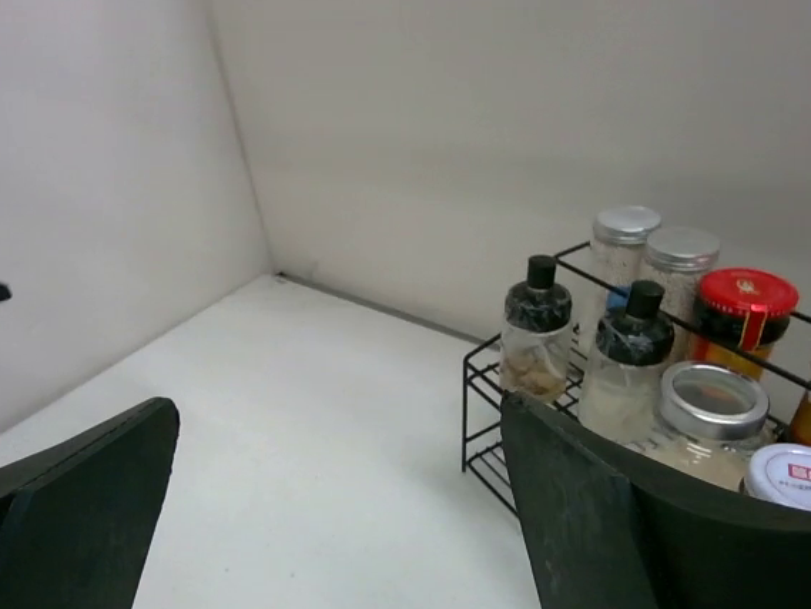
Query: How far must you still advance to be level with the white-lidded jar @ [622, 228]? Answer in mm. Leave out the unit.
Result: 313
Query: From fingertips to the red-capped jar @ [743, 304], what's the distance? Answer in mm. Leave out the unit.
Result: 400
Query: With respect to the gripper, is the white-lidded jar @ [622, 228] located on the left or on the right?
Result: right
